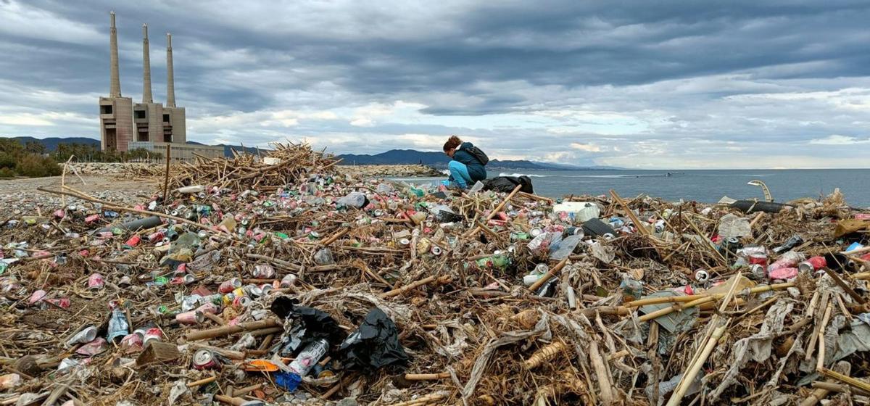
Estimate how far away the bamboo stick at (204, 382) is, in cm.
348.0
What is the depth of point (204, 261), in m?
6.06
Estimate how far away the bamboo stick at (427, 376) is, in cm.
356.6
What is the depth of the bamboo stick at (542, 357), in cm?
334.4
